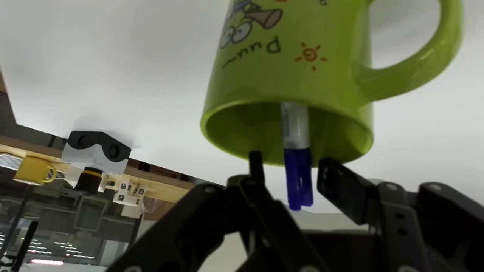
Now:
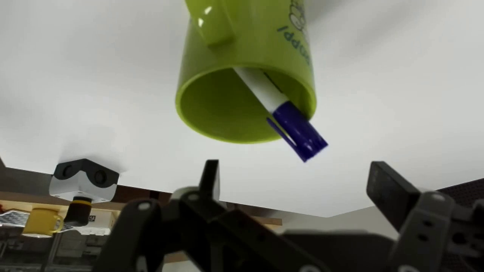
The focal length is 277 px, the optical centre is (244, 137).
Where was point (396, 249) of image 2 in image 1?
on the gripper
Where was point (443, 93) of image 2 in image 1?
[474, 144]
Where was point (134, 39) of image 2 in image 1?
[198, 50]
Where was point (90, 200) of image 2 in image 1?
[101, 172]
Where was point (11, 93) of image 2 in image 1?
[48, 69]
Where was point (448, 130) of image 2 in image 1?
[462, 170]
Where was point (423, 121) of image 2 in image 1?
[444, 160]
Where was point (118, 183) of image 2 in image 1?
[129, 157]
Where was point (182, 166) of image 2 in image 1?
[197, 153]
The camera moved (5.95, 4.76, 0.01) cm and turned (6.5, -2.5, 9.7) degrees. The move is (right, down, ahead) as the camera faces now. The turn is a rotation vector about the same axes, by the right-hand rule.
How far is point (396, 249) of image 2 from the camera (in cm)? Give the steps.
In image 1: it moves with the camera, so can't triangulate
Depth ≈ 7.8 cm
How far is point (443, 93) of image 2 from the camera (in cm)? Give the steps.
In image 1: (474, 144)
Lens distortion: small
With the camera's turn undone = (474, 144) rotated by (-6.5, 2.5, -9.7) degrees = (496, 135)
Disparity in x = 496 − 443 = 53 px
Pixels from centre = 496 − 244 = 252 px
Depth = (focal length × move right − pixels from centre × move ahead) ÷ disparity = (277 × 5.95 − 252 × 0.01) ÷ 53 = (1648.15 − 2.52) ÷ 53 = 1645.63 ÷ 53 = 31.0 cm
